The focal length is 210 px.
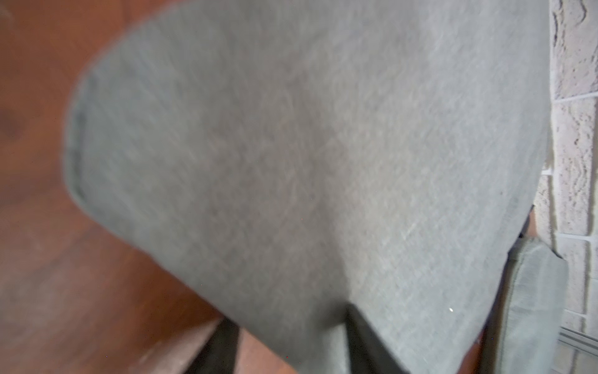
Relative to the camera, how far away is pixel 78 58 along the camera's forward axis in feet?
0.218

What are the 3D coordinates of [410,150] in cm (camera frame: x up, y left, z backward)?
(1.8, -5.5, -9.9)

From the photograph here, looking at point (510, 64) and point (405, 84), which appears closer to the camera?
point (405, 84)

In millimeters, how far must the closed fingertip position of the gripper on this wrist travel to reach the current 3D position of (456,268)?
129

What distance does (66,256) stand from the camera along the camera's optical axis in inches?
2.71

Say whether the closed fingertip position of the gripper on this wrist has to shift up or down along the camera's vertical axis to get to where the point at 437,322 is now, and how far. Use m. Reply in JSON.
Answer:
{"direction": "down", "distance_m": 0.036}

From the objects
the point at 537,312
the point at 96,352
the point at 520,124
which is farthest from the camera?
the point at 537,312

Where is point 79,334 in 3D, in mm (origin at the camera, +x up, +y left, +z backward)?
(-47, 75, -72)

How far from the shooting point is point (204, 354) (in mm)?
65

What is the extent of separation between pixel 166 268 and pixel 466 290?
0.685 ft

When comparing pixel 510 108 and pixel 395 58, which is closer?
pixel 395 58

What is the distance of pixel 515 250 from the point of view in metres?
0.282

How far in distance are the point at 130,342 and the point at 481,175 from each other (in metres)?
0.202

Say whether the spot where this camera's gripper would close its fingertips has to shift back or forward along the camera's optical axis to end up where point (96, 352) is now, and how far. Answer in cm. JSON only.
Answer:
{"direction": "back", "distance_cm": 2.1}

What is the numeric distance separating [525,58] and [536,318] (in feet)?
1.200

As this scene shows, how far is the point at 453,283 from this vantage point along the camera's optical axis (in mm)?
150

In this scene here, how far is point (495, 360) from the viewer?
272 millimetres

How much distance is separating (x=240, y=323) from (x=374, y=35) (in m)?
0.125

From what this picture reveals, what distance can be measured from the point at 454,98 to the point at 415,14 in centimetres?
4.4

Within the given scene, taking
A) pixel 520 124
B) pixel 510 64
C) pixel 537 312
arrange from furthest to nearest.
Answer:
pixel 537 312 > pixel 520 124 > pixel 510 64

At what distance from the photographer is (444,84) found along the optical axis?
0.104m

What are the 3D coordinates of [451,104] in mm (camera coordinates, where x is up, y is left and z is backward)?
(42, -81, -109)

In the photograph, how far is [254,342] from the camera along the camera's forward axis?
10.8cm

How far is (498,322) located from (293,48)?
15.81 inches

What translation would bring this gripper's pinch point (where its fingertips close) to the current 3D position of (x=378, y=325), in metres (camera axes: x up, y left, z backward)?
(-0.023, -0.048, -0.025)

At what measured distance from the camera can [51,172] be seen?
66mm

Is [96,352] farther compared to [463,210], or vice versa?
[463,210]
